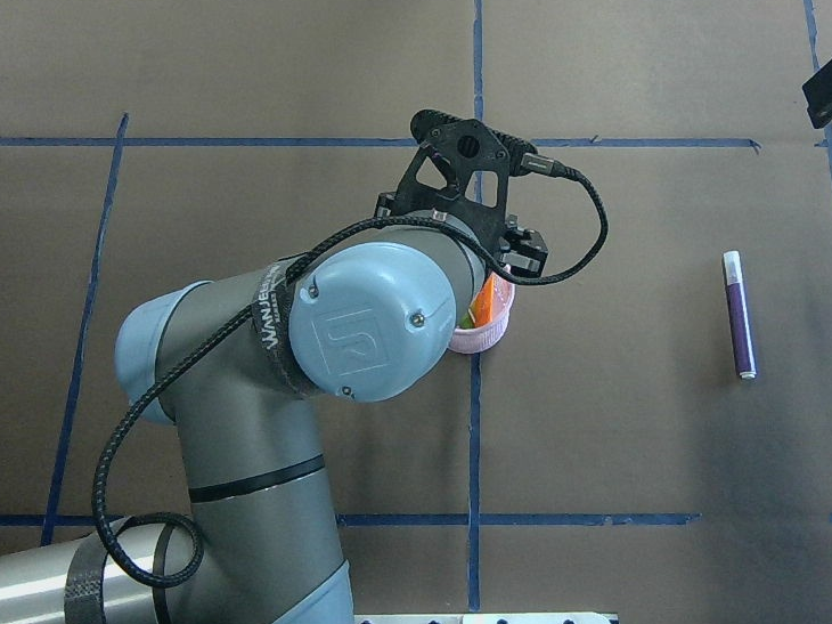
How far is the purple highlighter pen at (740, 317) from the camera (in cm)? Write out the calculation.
Edge pixels: (732, 253), (747, 381)
Actual size ≈ 13.5 cm
Apparent size = √((747 - 732)² + (381 - 253)²) = 129 px
Focal length ≈ 800 px
Depth = focal length · actual size / apparent size = 800 · 13.5 / 129 = 83.7 cm
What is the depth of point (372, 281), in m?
0.384
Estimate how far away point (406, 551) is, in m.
0.744
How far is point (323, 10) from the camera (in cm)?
95.5
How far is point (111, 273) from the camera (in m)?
0.835
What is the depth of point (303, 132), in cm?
89.9
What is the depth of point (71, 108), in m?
0.906
